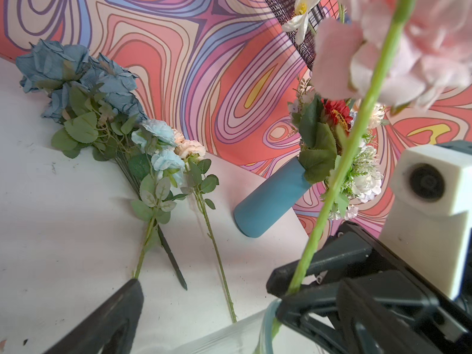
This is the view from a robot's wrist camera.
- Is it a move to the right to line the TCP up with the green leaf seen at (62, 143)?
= No
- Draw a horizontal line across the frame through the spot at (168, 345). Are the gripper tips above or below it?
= Above
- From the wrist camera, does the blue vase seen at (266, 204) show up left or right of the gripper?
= right
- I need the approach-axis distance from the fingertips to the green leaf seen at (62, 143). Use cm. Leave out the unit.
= 22.0
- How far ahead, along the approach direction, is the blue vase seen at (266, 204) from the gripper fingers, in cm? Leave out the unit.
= 33.5
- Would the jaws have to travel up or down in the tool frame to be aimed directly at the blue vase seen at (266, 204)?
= down
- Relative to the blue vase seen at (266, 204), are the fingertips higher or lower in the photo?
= Lower
